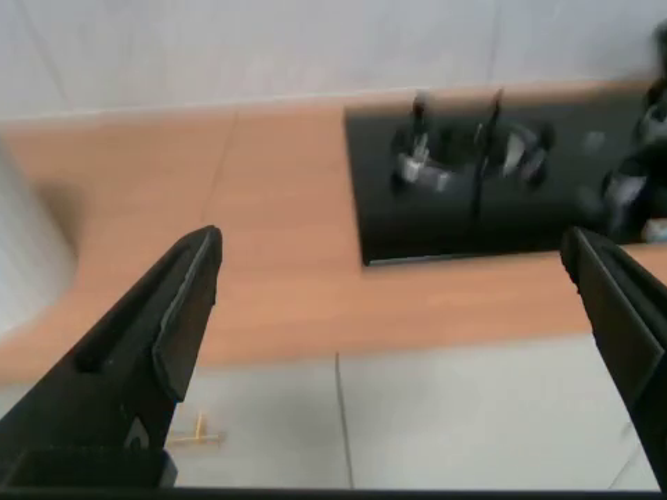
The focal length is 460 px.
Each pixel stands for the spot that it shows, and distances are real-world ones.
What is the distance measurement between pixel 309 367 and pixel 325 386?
4.4 centimetres

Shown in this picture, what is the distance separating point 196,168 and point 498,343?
0.470 metres

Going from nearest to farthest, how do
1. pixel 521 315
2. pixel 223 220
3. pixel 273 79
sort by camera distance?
pixel 521 315
pixel 223 220
pixel 273 79

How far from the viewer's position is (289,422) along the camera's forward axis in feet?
1.712

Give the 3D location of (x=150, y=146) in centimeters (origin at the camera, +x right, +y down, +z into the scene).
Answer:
(-28.0, -16.0, 72.6)

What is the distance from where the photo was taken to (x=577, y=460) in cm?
69.5

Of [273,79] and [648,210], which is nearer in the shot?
[648,210]

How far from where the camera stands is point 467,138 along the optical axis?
639 millimetres

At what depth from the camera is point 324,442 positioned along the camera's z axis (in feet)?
1.863

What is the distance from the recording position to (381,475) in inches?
26.31

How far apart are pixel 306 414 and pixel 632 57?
2.927ft

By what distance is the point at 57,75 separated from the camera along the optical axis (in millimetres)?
830

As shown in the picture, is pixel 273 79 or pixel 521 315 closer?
pixel 521 315

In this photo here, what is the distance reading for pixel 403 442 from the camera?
23.23 inches

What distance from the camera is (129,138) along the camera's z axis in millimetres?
757

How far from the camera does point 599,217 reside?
527mm

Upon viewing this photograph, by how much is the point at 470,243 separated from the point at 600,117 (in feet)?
1.331

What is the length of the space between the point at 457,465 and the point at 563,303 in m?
0.365

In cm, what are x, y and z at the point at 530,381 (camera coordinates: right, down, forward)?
(21.9, 14.6, 49.5)

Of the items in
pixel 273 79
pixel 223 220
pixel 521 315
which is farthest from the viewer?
pixel 273 79

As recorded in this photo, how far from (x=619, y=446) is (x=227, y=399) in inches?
23.53

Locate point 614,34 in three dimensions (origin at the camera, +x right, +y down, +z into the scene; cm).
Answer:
(52.7, -40.4, 82.1)
